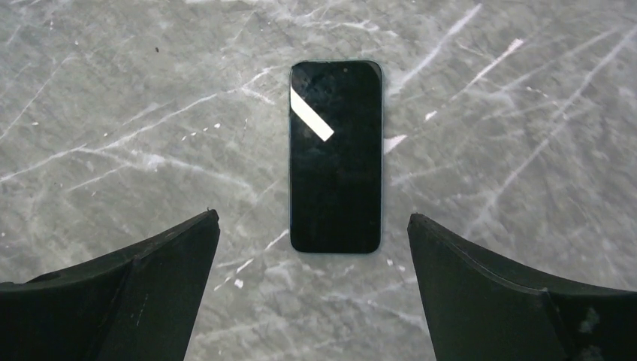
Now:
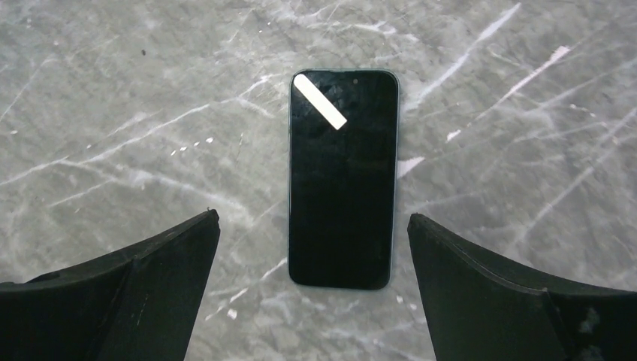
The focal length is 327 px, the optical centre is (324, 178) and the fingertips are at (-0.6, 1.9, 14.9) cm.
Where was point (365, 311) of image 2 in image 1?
[359, 275]
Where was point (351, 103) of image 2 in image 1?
[342, 89]
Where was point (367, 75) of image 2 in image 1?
[355, 65]
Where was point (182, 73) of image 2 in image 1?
[192, 67]
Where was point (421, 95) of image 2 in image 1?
[402, 81]
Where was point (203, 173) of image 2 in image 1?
[212, 155]
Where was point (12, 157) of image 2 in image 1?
[33, 146]
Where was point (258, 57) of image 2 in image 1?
[260, 52]
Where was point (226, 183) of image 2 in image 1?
[232, 163]
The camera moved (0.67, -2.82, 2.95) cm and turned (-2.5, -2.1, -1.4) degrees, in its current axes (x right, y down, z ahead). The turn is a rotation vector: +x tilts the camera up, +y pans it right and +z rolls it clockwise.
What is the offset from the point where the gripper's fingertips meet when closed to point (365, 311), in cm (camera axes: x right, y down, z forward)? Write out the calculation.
Match in image 1: (359, 275)
Lens distortion: small
Without the rotation = (359, 275) rotated by (2.5, 2.1, 1.4) degrees = (368, 261)
Disparity in y = 261 − 311 = -50 px
Pixels from centre = 261 − 178 = 83 px
Depth = (focal length × move down − pixels from centre × move ahead) / disparity = (327 × (-2.82) − 83 × 2.95) / (-50) = (-922.14 − 244.85) / (-50) = -1166.99 / (-50) = 23.3 cm
Right of the camera = (x − centre x) × depth / focal length = (365 − 324) × 23.3 / 327 = 2.9 cm
Down from the camera = (y − centre y) × depth / focal length = (311 − 178) × 23.3 / 327 = 9.5 cm
From the fingertips = (right, down, depth) − fingertips = (2.9, 9.5, 23.3) − (-0.6, 1.9, 14.9) = (3.5, 7.6, 8.4) cm
Between the fingers? no
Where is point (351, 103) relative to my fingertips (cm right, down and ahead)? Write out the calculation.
Match in image 1: (342, 89)
Lens distortion: small
Without the rotation = (342, 89) rotated by (2.5, 2.1, 1.4) degrees = (357, 74)
Disparity in y = 74 − 103 = -29 px
Pixels from centre = 74 − 178 = -104 px
Depth = (focal length × move down − pixels from centre × move ahead) / disparity = (327 × (-2.82) − (-104) × 2.95) / (-29) = (-922.14 − (-306.8)) / (-29) = -615.34 / (-29) = 21.2 cm
Right of the camera = (x − centre x) × depth / focal length = (351 − 324) × 21.2 / 327 = 1.8 cm
Down from the camera = (y − centre y) × depth / focal length = (103 − 178) × 21.2 / 327 = -4.9 cm
From the fingertips = (right, down, depth) − fingertips = (1.8, -4.9, 21.2) − (-0.6, 1.9, 14.9) = (2.4, -6.8, 6.3) cm
Between the fingers? no
